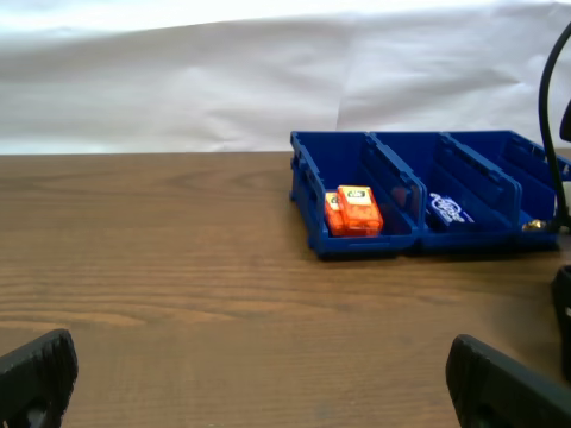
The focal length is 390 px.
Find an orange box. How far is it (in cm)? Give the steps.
Location: (361, 213)
Endpoints: (341, 213), (376, 206)
Span in the image = √((376 - 341)² + (213 - 206)²) = 36 px
Actual span ≈ 3.8 cm
Distance from the camera = focal length · actual span / span in the image = 390 · 3.8 / 36 = 41.2 cm
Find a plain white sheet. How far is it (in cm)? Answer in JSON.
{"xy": [19, 76], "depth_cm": 52.7}
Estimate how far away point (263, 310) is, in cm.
33.2
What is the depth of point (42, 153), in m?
0.586
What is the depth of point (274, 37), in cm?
51.9
